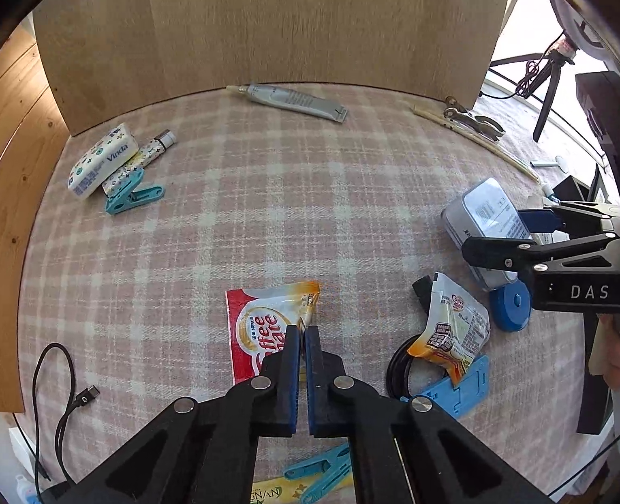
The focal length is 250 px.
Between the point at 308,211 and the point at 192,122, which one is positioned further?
the point at 192,122

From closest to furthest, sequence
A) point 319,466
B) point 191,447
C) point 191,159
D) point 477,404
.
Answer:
1. point 191,447
2. point 319,466
3. point 477,404
4. point 191,159

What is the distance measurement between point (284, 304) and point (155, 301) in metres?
0.09

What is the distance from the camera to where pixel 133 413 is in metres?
0.11

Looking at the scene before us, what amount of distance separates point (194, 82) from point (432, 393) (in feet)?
1.10

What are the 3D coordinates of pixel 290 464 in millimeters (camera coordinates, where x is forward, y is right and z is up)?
(114, -11, -132)

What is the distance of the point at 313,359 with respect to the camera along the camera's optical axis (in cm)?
9.0

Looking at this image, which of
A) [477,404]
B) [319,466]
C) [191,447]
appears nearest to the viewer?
[191,447]

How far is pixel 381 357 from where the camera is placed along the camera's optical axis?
141mm

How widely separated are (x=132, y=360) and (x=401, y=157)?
0.865ft

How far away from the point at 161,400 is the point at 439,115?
35.7cm

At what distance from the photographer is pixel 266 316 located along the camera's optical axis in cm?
12.7

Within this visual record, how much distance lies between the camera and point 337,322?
147mm

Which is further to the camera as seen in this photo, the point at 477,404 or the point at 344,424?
the point at 477,404

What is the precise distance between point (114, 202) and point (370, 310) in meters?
0.21

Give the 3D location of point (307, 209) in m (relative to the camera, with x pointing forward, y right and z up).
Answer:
(0.170, -0.002, 0.029)

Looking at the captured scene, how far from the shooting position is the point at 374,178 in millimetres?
184

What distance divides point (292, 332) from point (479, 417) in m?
0.17

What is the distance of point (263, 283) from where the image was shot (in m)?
0.15

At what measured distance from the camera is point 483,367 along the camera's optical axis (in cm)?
13.2

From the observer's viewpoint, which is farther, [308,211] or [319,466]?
[308,211]

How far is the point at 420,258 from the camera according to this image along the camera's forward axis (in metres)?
0.16

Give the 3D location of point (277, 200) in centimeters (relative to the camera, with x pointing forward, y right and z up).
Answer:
(17.2, -2.3, 3.7)
